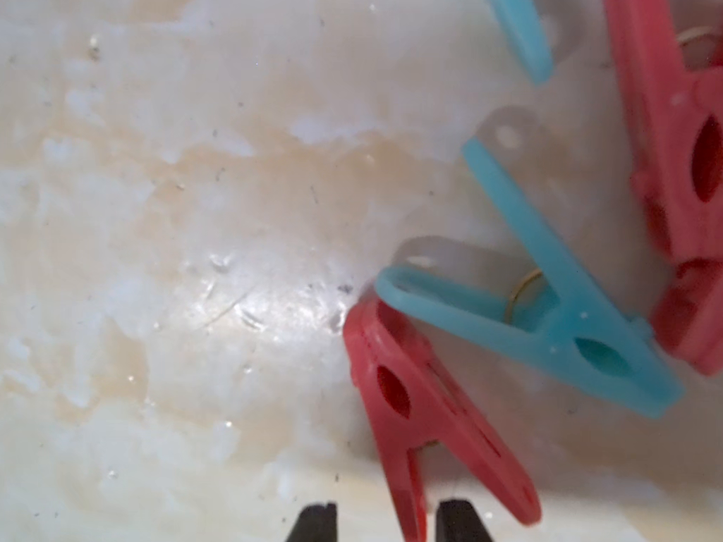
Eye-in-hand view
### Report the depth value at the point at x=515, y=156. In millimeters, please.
87 mm

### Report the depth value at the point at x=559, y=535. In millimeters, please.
110 mm

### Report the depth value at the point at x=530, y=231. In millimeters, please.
83 mm

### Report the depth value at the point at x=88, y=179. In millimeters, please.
105 mm

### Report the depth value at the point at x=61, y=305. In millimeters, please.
116 mm

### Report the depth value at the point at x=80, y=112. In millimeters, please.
100 mm

